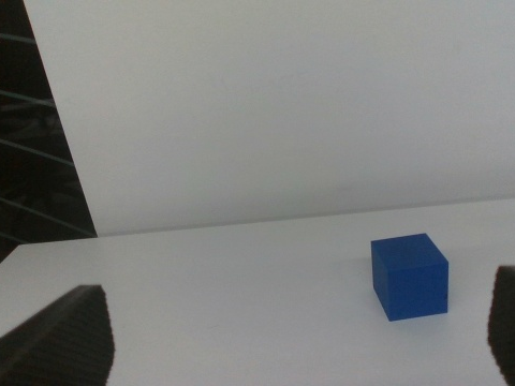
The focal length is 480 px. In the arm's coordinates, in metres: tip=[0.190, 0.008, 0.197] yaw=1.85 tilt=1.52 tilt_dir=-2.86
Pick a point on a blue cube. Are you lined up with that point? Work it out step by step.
Blue cube: pixel (408, 276)
Spot straight below the gripper: below the picture
Gap right in the picture: about 0.085 m
Gap up in the picture: about 0.228 m
Picture right, in the arm's axes = (cos(yaw), sin(yaw)) = (cos(1.85), sin(1.85)) = (-0.276, 0.961)
Picture up, in the arm's axes = (-sin(yaw), cos(yaw)) = (-0.961, -0.276)
Move = gap right * picture right + gap up * picture up = 0.085 * (-0.276, 0.961) + 0.228 * (-0.961, -0.276) = (-0.243, 0.019) m
Target = tip + move = (0.190, 0.008) + (-0.243, 0.019) = (-0.053, 0.027) m
Distance to move = sqrt((-0.243)^2 + 0.019^2) = 0.244 m
Lined up (within 0.02 m)? 0.244 >= 0.02, so no
